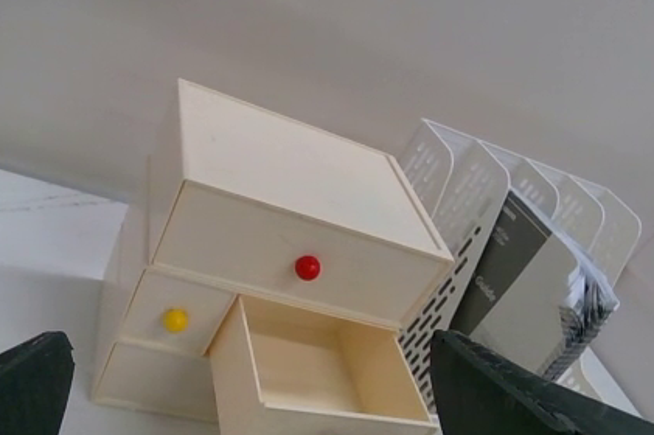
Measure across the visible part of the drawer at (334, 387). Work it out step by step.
Physical size ≈ 16.5 cm
Endpoints: (213, 380), (417, 393)
Size in pixels = √((417 - 213)² + (393 - 380)²) = 204 px
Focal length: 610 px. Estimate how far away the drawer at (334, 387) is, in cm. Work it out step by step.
Depth = focal length × physical size / size in pixels = 610 × 16.5 / 204 = 49.3 cm
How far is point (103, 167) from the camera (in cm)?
77.6
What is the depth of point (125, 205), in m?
0.776
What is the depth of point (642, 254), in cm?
101.7
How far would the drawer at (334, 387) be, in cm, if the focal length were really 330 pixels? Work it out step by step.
Depth = focal length × physical size / size in pixels = 330 × 16.5 / 204 = 26.7 cm
